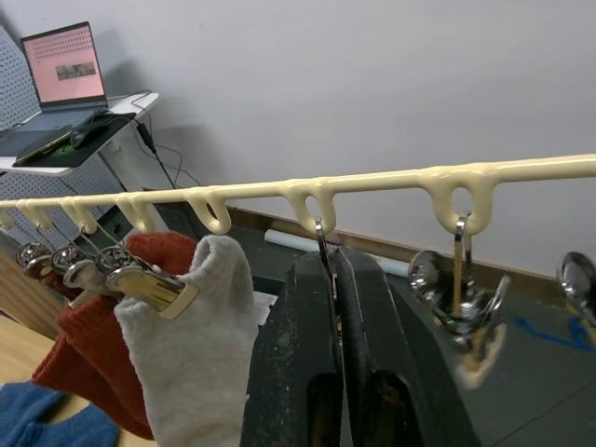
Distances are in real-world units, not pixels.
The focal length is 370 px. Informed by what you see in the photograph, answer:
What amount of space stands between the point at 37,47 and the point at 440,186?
1.484 m

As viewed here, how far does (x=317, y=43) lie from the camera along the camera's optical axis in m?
0.850

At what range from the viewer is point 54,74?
1.162 meters

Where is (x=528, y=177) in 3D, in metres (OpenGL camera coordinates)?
(0.058, 0.011, -0.090)

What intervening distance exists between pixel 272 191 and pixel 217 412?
0.501 feet

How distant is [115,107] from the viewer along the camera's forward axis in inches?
42.85

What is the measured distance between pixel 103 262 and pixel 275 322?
102 mm

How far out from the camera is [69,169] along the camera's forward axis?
889mm

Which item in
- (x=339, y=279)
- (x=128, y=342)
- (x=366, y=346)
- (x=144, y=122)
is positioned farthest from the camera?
(x=144, y=122)

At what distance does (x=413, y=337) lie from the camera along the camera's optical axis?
0.214ft

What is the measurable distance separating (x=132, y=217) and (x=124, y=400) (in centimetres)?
13.6

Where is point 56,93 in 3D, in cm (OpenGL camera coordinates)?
(-80.0, 42.2, -118.6)

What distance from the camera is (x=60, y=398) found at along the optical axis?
365 millimetres

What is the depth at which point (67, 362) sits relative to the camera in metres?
0.199

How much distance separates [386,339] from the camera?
6.3 cm

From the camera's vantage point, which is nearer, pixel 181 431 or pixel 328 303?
pixel 328 303

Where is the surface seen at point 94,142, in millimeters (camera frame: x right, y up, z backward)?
(-539, 209, -951)

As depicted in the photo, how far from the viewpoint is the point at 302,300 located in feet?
0.239

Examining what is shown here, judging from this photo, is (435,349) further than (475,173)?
No

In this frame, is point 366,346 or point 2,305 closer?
point 366,346

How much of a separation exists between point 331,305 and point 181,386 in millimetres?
158

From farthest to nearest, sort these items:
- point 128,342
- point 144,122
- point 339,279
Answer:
point 144,122 > point 128,342 > point 339,279

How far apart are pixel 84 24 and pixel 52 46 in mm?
170
